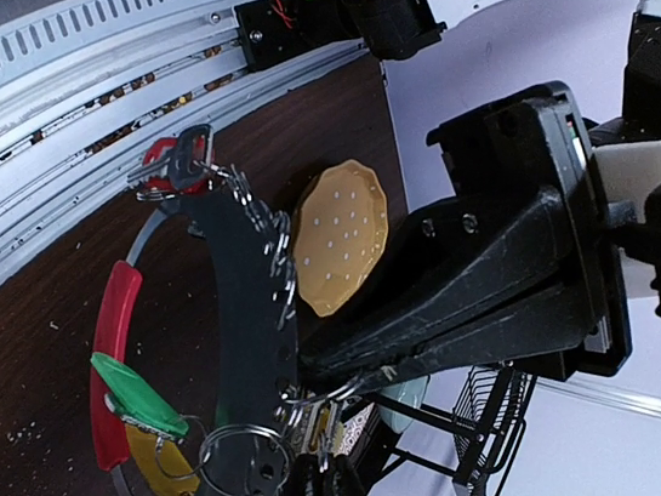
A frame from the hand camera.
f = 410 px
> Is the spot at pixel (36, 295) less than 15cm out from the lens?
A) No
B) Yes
A) No
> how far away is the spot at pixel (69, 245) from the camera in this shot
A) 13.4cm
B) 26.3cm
B) 26.3cm
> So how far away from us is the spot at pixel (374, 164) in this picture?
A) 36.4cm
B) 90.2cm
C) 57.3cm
C) 57.3cm
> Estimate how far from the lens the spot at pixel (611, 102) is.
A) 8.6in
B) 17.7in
B) 17.7in
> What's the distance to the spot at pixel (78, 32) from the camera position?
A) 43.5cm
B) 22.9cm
B) 22.9cm
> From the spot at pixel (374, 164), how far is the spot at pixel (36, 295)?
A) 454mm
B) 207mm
A) 454mm
